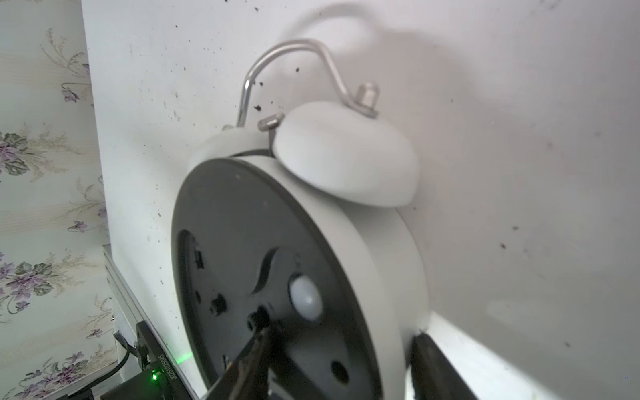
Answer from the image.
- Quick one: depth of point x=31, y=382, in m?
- 0.548 m.
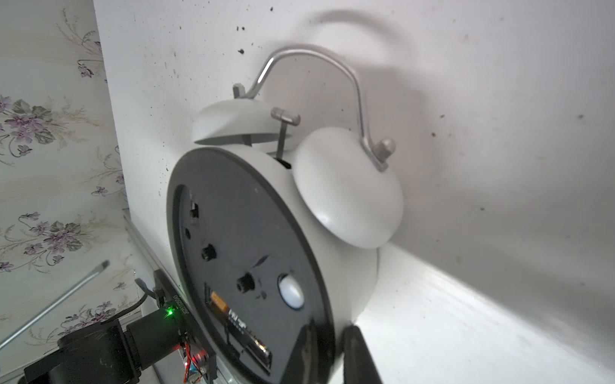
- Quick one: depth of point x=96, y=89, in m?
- 0.499 m.
